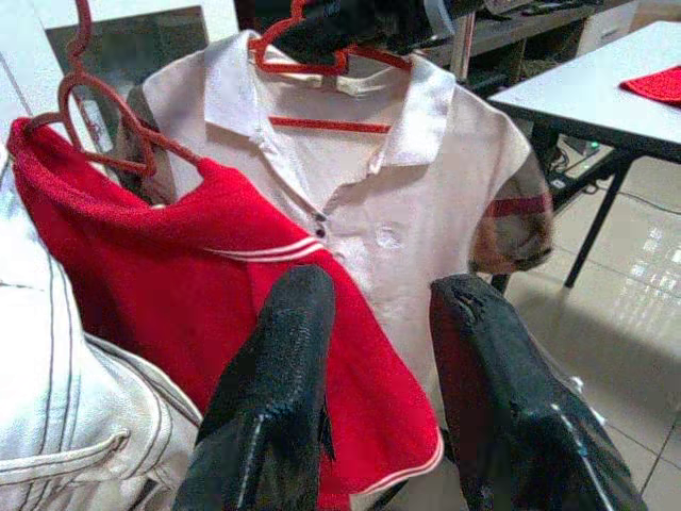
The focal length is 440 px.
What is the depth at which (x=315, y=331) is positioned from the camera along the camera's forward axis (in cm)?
7.3

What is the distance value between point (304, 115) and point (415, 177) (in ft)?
0.363

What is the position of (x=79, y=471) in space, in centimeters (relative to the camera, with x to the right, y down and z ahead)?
(-9.6, 7.9, 15.7)

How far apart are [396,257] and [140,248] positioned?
0.227 m

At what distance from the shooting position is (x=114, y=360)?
0.171 m

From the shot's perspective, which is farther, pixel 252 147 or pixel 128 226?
pixel 252 147

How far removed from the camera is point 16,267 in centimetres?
15.4

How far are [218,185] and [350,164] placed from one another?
0.603 feet

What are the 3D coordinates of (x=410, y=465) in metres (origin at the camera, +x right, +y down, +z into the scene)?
(0.045, 0.142, 0.290)

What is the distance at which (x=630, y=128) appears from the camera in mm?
480

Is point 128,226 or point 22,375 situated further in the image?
point 128,226

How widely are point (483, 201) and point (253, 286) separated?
0.214 m

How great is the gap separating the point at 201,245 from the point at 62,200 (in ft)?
0.333

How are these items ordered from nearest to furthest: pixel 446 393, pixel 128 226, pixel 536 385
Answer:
1. pixel 536 385
2. pixel 446 393
3. pixel 128 226

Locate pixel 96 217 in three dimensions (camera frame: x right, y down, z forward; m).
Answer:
(-0.146, -0.022, 0.255)

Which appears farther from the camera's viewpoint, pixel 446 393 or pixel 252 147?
pixel 252 147

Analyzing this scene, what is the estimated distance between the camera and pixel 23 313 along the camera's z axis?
0.480ft

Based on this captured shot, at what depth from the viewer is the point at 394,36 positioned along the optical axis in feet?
0.947

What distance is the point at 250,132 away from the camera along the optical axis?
1.241 ft

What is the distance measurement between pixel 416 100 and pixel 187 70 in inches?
7.93

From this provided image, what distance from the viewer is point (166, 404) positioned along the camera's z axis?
0.616 ft

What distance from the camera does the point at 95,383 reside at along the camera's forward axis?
0.155 m

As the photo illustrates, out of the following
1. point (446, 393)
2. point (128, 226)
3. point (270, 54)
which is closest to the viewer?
point (446, 393)
